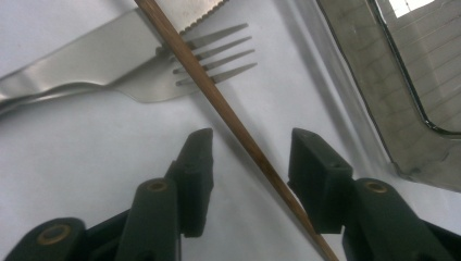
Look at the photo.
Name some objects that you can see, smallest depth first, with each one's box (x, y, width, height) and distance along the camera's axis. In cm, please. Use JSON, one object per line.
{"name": "brown wooden stick", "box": [135, 0, 203, 260], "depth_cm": 9.5}
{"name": "silver metal knife", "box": [0, 0, 224, 108], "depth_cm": 9.6}
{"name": "silver metal fork", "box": [0, 24, 257, 89], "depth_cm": 10.8}
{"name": "clear plastic container", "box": [319, 0, 142, 191], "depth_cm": 13.2}

